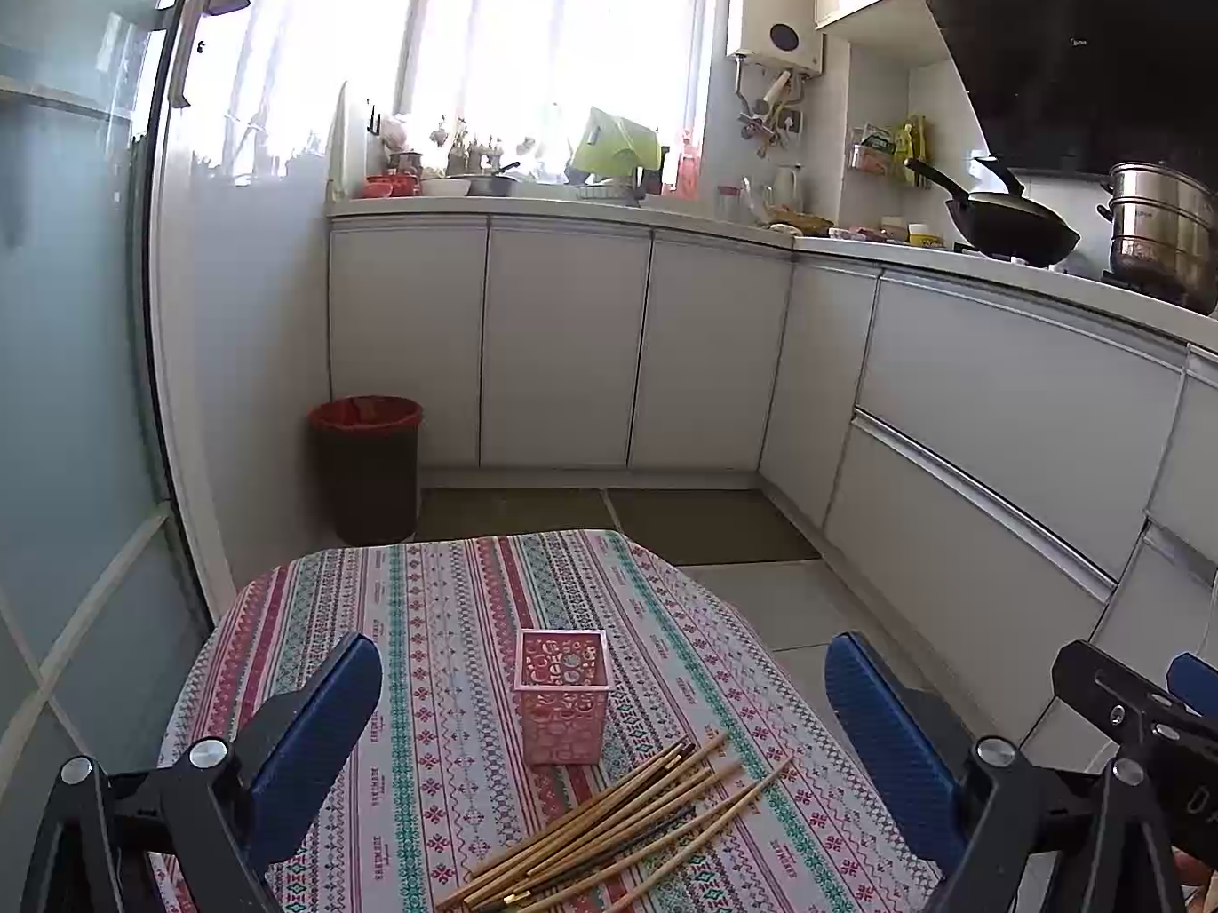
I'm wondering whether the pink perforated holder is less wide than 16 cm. Yes
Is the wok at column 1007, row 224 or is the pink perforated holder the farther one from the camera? wok
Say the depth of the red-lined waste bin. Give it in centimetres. 106.7
